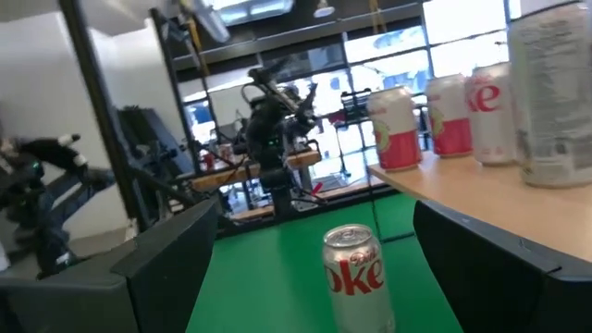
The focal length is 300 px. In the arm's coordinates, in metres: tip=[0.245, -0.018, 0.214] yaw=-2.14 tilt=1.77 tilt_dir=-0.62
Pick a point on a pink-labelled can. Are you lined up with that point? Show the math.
Pink-labelled can: pixel (445, 91)
Going straight down, the gripper lands: below the image
Error right in the image ≈ 0.224 m
Error up in the image ≈ 0.340 m
Image right, in the arm's axes = (cos(yaw), sin(yaw)) = (cos(-2.14), sin(-2.14)) = (-0.539, -0.842)
Image up, in the arm's axes = (-sin(yaw), cos(yaw)) = (0.842, -0.539)
Move = error right * image right + error up * image up = 0.224 * (-0.539, -0.842) + 0.340 * (0.842, -0.539) = (0.166, -0.372) m
Goal = tip + move = (0.245, -0.018) + (0.166, -0.372) = (0.411, -0.390) m
Distance to move = sqrt(0.166^2 + (-0.372)^2) = 0.407 m
Lined up (within 0.02 m)? 0.407 >= 0.02, so no
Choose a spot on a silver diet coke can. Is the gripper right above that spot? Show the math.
Silver diet coke can: pixel (352, 253)
Going straight down, the gripper lands: below the image
Error right in the image ≈ 0.030 m
Error up in the image ≈ 0.200 m
Image right, in the arm's axes = (cos(yaw), sin(yaw)) = (cos(-2.14), sin(-2.14)) = (-0.539, -0.842)
Image up, in the arm's axes = (-sin(yaw), cos(yaw)) = (0.842, -0.539)
Move = error right * image right + error up * image up = 0.030 * (-0.539, -0.842) + 0.200 * (0.842, -0.539) = (0.152, -0.133) m
Goal = tip + move = (0.245, -0.018) + (0.152, -0.133) = (0.397, -0.151) m
Distance to move = sqrt(0.152^2 + (-0.133)^2) = 0.202 m
Lined up (within 0.02 m)? 0.202 >= 0.02, so no
